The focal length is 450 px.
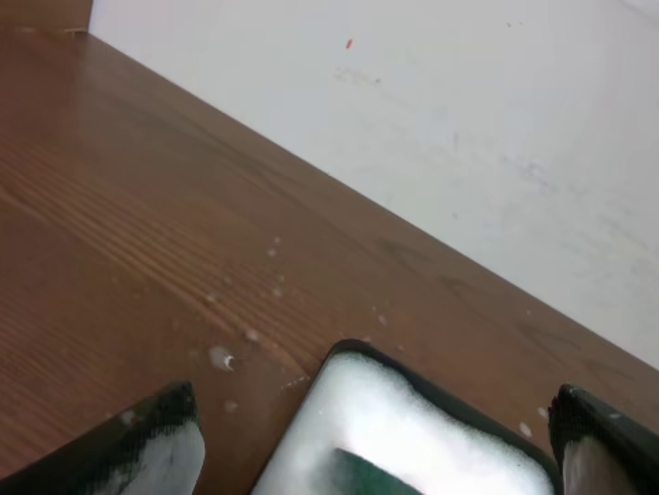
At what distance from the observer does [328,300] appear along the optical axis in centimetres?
40.4

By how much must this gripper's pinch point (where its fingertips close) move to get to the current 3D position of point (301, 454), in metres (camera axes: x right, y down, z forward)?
(-0.023, 0.074, 0.140)

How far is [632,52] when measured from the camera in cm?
44.3

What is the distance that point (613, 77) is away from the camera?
0.46m

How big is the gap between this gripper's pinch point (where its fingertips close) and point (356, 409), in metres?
0.19

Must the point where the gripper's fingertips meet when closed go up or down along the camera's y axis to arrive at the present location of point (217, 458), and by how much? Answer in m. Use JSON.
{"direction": "down", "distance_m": 0.083}

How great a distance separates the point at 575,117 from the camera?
0.49 metres

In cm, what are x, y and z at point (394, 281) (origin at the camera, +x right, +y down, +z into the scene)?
(7.1, 3.6, 47.5)

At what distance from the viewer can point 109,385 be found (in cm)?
26.4

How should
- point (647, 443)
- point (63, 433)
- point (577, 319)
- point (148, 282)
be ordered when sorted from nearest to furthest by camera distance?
1. point (647, 443)
2. point (63, 433)
3. point (148, 282)
4. point (577, 319)

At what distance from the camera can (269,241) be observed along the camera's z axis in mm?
441

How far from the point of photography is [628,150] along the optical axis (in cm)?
48.8

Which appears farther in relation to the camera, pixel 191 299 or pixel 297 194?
pixel 297 194

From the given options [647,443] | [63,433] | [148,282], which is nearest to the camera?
[647,443]

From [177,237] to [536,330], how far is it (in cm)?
41.1

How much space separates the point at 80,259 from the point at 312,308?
0.17 meters

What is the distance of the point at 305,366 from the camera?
0.33m

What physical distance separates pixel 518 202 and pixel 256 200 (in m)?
0.33

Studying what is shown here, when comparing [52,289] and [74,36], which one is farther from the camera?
[74,36]

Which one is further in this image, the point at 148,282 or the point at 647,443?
the point at 148,282

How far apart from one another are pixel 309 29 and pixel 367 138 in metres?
0.14

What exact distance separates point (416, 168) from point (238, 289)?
12.15 inches

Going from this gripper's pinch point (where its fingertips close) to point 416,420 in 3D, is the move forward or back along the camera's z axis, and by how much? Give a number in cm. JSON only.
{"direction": "forward", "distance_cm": 18.9}

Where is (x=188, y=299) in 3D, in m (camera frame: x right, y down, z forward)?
(-0.103, 0.038, 0.341)

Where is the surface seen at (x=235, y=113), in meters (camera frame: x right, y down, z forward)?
(-0.125, -0.180, 0.615)

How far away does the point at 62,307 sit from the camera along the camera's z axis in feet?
0.96

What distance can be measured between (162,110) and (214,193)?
0.18m
